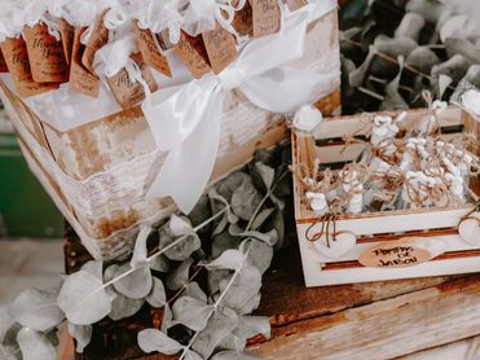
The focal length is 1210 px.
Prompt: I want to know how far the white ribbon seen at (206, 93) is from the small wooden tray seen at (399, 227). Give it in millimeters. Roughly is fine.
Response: 228

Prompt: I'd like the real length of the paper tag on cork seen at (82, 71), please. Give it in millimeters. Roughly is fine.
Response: 60

